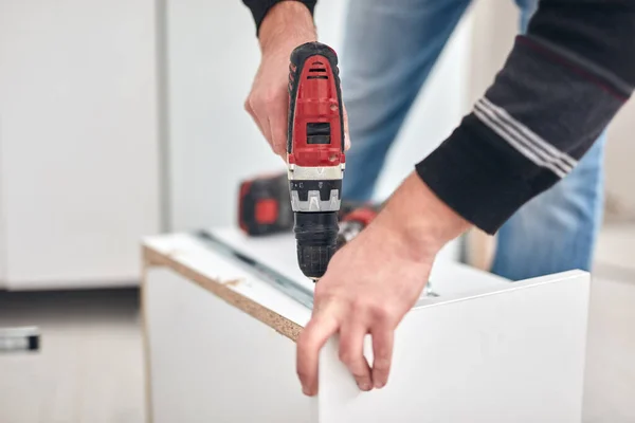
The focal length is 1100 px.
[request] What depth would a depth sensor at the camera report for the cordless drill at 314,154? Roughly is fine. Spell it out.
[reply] Eighty-eight centimetres
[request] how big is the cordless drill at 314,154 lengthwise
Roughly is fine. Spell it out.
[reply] Nineteen centimetres
